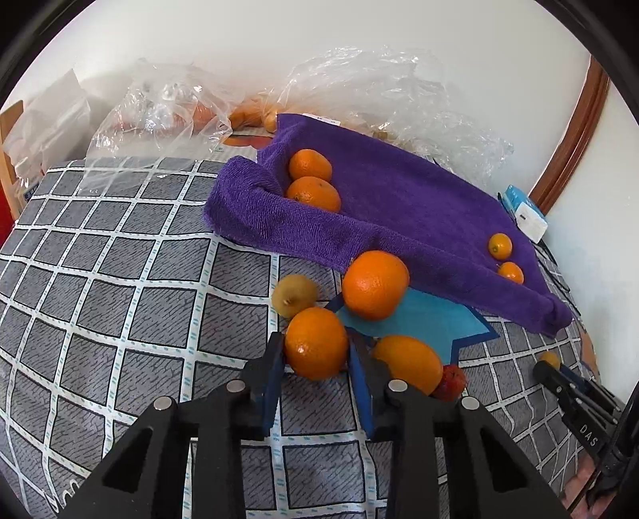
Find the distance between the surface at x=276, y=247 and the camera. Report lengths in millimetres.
162 millimetres

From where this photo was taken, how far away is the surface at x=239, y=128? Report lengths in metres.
0.300 metres

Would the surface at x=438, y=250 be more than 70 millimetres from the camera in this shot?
yep

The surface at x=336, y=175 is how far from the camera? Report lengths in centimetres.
24.8 centimetres

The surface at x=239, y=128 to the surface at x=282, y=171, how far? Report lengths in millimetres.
192 millimetres

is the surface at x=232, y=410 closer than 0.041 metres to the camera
nope

